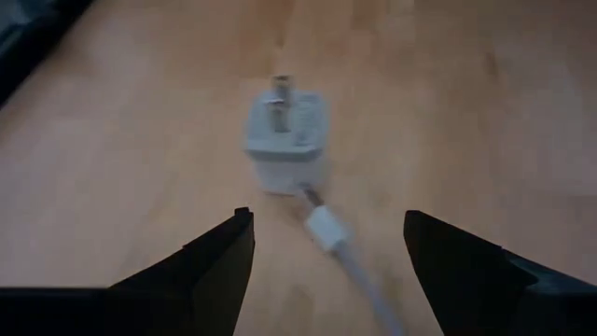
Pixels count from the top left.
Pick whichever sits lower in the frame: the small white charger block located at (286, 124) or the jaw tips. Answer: the jaw tips
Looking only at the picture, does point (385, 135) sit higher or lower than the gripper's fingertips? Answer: higher
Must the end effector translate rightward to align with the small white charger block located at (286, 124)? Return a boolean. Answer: false
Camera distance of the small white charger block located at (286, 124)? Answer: 5 inches
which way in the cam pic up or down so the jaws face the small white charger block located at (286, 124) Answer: up
